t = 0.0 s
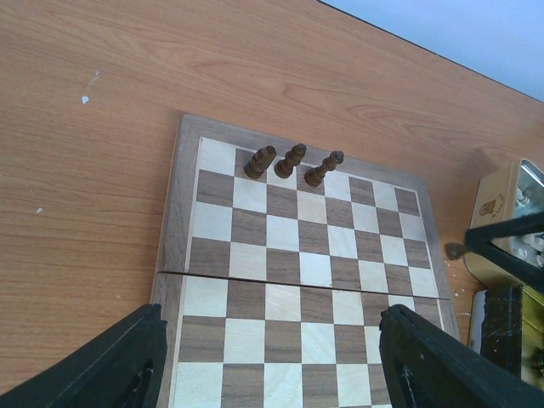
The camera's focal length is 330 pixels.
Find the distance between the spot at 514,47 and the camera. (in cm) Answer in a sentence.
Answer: I'd say 60.8 cm.
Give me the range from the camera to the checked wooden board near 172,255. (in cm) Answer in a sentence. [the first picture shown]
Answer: I'd say 24.3 cm.
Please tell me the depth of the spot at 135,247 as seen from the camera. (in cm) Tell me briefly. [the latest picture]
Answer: About 25.8 cm.
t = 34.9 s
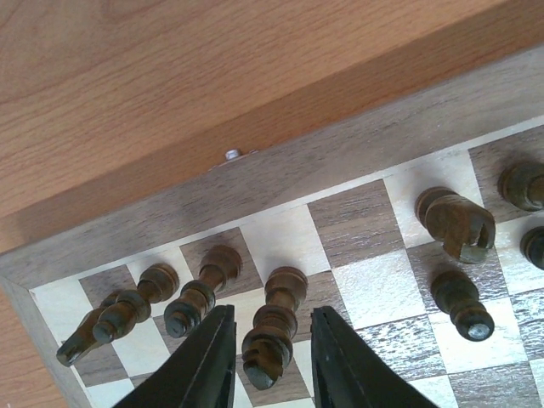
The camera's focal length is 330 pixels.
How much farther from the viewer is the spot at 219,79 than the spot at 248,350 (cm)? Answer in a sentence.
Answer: My estimate is 5.6 cm.
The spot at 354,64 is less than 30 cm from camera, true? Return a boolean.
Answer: true
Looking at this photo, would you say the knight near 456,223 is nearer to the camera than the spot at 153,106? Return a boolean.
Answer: true
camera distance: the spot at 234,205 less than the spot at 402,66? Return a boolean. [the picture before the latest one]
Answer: true
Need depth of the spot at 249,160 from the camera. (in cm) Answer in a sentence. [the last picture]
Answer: The spot at 249,160 sits about 13.4 cm away.
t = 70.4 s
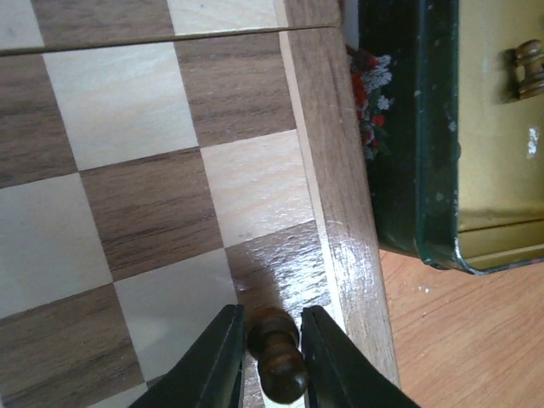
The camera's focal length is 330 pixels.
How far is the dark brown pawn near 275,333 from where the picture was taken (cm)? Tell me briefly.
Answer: Estimated at 9.3 cm.
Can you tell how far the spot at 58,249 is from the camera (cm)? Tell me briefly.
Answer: Close to 8.1 cm.
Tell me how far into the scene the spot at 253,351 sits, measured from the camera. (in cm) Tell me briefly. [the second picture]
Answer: Looks like 9.6 cm.
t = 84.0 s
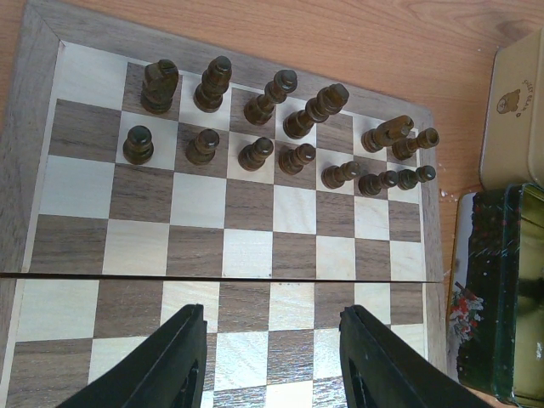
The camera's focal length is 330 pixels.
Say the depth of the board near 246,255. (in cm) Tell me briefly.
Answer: Somewhere near 19.6 cm.
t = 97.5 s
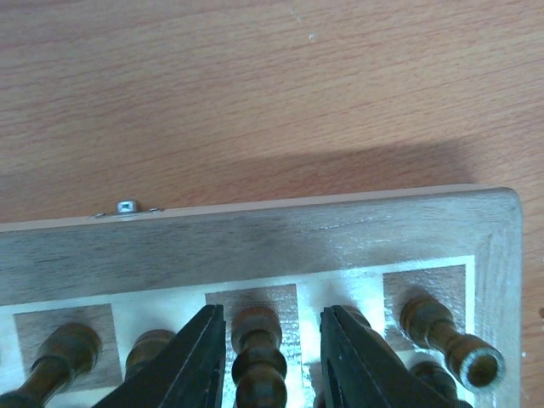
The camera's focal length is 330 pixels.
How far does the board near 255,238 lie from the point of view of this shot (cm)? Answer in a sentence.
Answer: I'd estimate 10.9 cm.
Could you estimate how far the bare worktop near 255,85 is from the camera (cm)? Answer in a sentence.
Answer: It's about 12.7 cm away.
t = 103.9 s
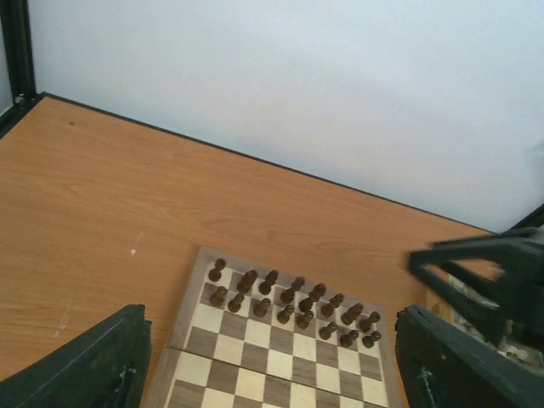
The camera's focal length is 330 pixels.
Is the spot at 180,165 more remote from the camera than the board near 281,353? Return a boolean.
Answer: true
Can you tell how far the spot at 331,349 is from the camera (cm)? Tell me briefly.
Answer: 41.6 cm.
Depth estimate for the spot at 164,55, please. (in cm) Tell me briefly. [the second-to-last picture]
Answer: Maybe 12.3 cm.
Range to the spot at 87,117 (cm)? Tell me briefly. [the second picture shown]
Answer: 17.0 cm or so.
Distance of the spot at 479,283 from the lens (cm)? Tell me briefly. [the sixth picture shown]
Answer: 25.5 cm from the camera.
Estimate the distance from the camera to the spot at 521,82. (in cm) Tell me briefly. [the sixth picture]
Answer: Estimated at 62.7 cm.
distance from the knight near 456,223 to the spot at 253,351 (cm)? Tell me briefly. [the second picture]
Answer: Around 7.0 cm.
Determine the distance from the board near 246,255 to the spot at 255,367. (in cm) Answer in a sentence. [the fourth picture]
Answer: I'd say 6.3 cm.
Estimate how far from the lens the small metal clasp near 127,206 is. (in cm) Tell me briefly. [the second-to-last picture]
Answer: 12.6 cm from the camera.
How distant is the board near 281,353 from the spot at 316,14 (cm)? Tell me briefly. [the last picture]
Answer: About 50.8 cm, straight-line.
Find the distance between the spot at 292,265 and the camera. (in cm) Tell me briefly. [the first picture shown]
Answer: About 27.9 cm.
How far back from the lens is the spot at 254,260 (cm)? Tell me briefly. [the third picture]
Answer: Close to 10.1 cm.
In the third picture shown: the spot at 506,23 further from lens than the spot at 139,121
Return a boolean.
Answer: true
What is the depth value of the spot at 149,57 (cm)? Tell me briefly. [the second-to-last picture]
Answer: Looks like 12.2 cm.
